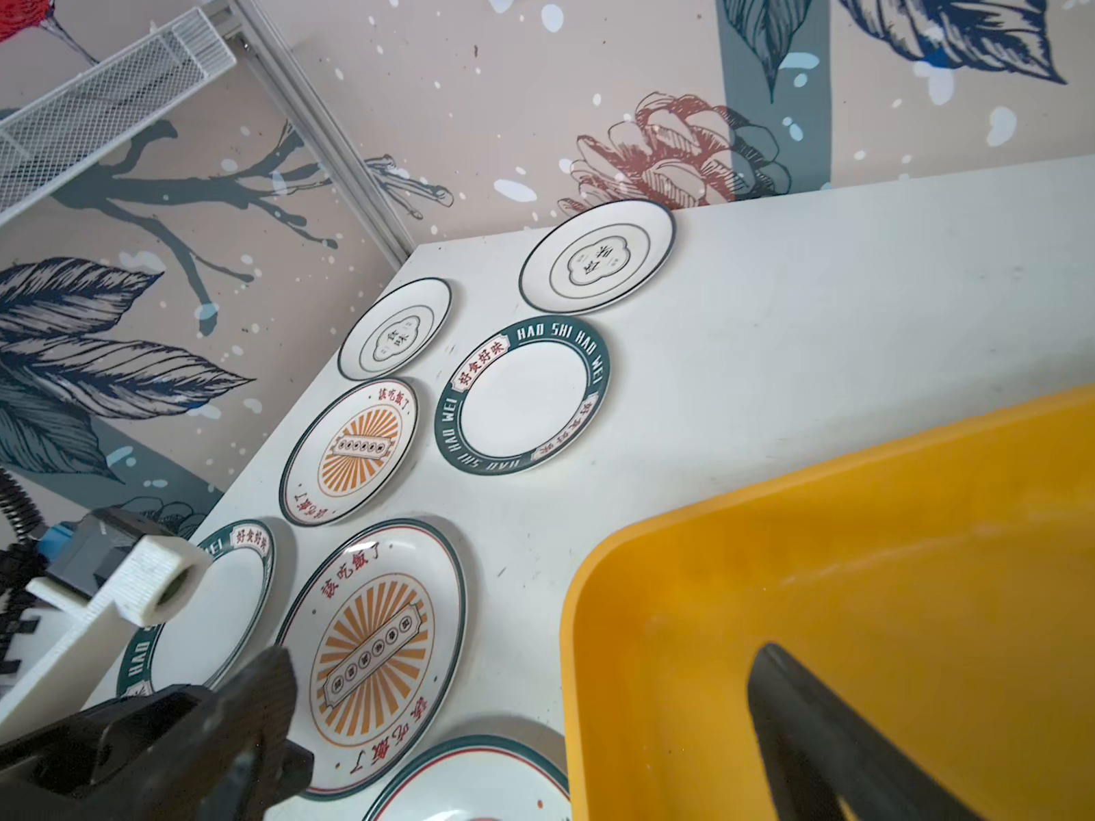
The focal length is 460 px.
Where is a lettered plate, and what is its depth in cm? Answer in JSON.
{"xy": [371, 631], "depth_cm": 36.4}
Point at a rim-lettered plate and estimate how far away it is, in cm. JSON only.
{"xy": [349, 451], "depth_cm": 51.5}
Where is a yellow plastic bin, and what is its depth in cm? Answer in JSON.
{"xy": [960, 568], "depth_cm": 22.8}
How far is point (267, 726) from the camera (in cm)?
8.7
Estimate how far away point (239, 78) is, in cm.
61.1
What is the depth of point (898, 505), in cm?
23.1
